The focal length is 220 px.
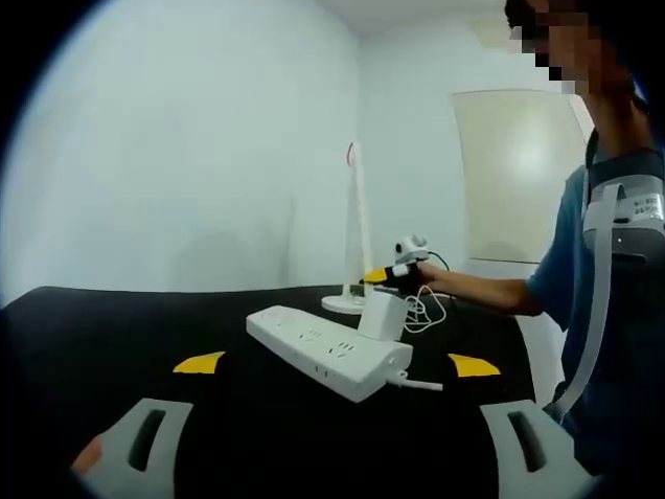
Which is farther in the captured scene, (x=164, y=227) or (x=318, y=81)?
(x=318, y=81)

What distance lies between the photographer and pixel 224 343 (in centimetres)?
24.0

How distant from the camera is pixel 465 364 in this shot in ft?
0.26

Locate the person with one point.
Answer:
(609, 270)

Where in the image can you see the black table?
(154,333)

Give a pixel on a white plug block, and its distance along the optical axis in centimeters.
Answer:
(381,312), 22.6 centimeters

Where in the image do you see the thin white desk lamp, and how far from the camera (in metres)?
[358, 223], 0.544 metres

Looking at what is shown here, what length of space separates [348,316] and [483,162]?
759 mm

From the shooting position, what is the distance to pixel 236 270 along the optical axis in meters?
0.60

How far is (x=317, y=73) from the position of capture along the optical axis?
80.7cm

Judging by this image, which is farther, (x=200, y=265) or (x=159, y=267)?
(x=200, y=265)

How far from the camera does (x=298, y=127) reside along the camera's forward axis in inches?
29.73

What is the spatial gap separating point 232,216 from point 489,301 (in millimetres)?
714

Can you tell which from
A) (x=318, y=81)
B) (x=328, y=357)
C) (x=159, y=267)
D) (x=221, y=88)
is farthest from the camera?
(x=318, y=81)

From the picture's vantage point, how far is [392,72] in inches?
36.83

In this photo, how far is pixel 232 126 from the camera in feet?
1.82

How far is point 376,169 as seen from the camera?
3.292ft

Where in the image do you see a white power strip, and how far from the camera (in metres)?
[326, 352], 0.200 metres

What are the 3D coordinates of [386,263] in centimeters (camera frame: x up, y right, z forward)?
(-5.9, 23.6, 95.2)

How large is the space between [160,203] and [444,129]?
1056 mm

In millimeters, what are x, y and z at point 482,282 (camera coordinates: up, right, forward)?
(-79, 364, 444)

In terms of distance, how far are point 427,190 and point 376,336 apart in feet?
2.55
